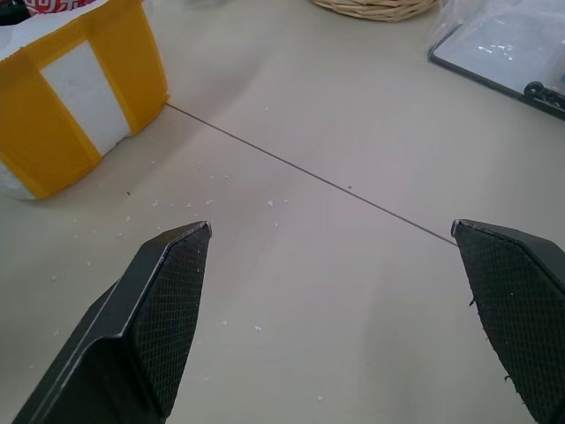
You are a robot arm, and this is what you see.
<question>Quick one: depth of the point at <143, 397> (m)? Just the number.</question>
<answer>0.063</answer>
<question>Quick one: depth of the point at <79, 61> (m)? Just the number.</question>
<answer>0.231</answer>
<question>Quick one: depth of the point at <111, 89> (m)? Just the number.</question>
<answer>0.261</answer>
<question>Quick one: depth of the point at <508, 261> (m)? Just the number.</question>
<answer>0.076</answer>
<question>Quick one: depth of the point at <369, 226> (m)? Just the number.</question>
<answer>0.266</answer>
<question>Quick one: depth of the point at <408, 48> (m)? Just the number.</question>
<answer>0.407</answer>
